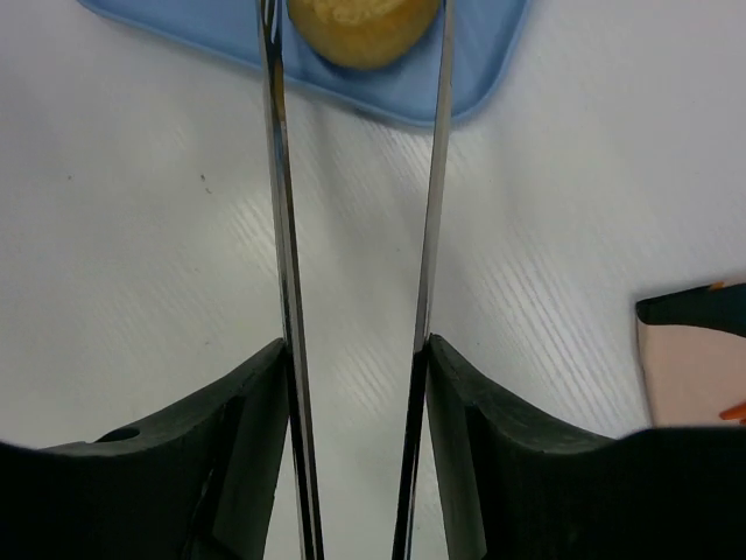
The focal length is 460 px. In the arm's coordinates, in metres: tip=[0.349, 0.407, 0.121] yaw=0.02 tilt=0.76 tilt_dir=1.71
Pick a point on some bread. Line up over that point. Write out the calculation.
Bread: at (356, 34)
Spot straight below the gripper: (384, 301)
Gap right in the image ≈ -0.006 m
Gap up in the image ≈ 0.111 m
Image right, in the arm's axes = (cos(yaw), sin(yaw)) = (cos(0.02), sin(0.02)) = (1.000, 0.020)
Image up, in the arm's axes = (-sin(yaw), cos(yaw)) = (-0.020, 1.000)
Move = gap right * image right + gap up * image up = -0.006 * (1.000, 0.020) + 0.111 * (-0.020, 1.000) = (-0.008, 0.111) m
New position = tip + move = (0.349, 0.407) + (-0.008, 0.111) = (0.341, 0.518) m
Length of the move = sqrt((-0.008)^2 + 0.111^2) = 0.111 m
Lined up before the move (within 0.02 m)? 0.111 >= 0.02, so no
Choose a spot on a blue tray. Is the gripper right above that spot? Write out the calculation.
Blue tray: at (398, 92)
Spot straight below the gripper: (384, 301)
Gap right in the image ≈ 0.008 m
Gap up in the image ≈ 0.098 m
Image right, in the arm's axes = (cos(yaw), sin(yaw)) = (cos(0.02), sin(0.02)) = (1.000, 0.020)
Image up, in the arm's axes = (-sin(yaw), cos(yaw)) = (-0.020, 1.000)
Move = gap right * image right + gap up * image up = 0.008 * (1.000, 0.020) + 0.098 * (-0.020, 1.000) = (0.006, 0.098) m
New position = tip + move = (0.349, 0.407) + (0.006, 0.098) = (0.355, 0.505) m
Length of the move = sqrt(0.006^2 + 0.098^2) = 0.098 m
Lined up (within 0.02 m)? 0.098 >= 0.02, so no
